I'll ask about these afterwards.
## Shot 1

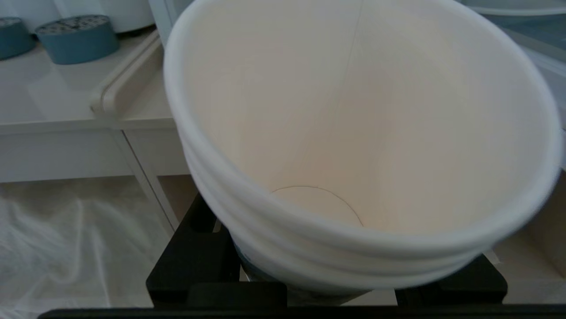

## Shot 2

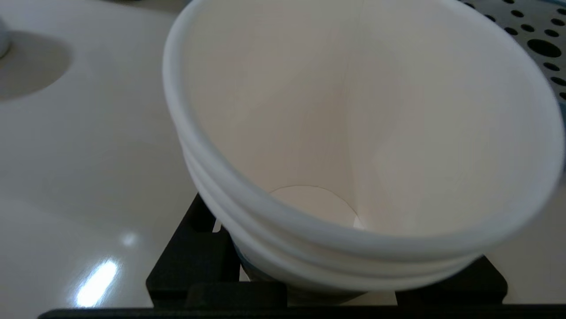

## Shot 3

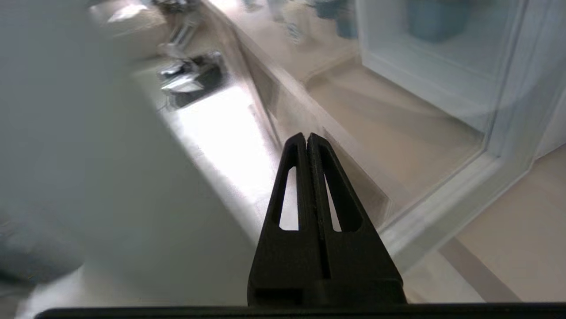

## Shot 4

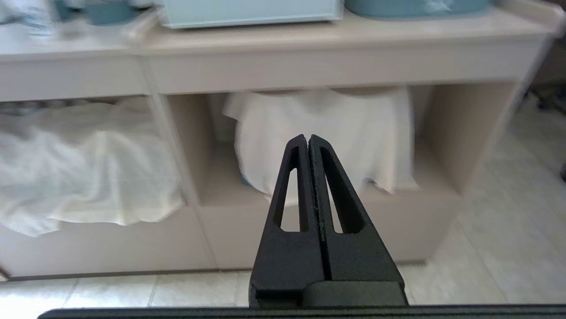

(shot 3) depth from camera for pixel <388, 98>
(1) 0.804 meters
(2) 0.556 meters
2
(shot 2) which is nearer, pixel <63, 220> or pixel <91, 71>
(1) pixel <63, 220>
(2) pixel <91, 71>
1
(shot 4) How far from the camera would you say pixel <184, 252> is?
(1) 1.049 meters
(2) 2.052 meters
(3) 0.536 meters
1
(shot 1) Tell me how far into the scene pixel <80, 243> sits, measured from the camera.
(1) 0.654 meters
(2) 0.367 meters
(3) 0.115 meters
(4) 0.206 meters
1
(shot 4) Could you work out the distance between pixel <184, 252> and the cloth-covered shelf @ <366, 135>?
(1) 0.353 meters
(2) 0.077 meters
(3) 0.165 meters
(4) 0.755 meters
4
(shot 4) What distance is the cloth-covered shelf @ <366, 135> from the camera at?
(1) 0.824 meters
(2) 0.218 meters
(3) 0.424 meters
1
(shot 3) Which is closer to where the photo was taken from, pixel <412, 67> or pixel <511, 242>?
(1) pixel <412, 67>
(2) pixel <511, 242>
2
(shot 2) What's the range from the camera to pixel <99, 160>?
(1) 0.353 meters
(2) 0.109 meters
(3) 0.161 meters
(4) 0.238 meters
3
